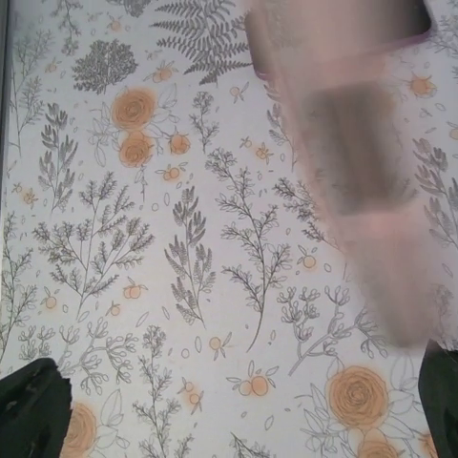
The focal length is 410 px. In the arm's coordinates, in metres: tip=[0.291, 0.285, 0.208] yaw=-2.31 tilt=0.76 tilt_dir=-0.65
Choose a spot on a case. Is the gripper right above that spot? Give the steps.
Case: pixel (358, 163)
Spot straight below the gripper: (282, 371)
Error right in the image: about 0.063 m
Error up in the image: about 0.151 m
Image right, in the arm's axes = (cos(yaw), sin(yaw)) = (cos(-2.31), sin(-2.31)) = (-0.674, -0.739)
Image up, in the arm's axes = (-sin(yaw), cos(yaw)) = (0.739, -0.674)
Move = error right * image right + error up * image up = 0.063 * (-0.674, -0.739) + 0.151 * (0.739, -0.674) = (0.069, -0.148) m
New position = tip + move = (0.291, 0.285) + (0.069, -0.148) = (0.360, 0.137) m
Length of the move = sqrt(0.069^2 + (-0.148)^2) = 0.163 m
Lined up (within 0.02 m)? 0.163 >= 0.02, so no
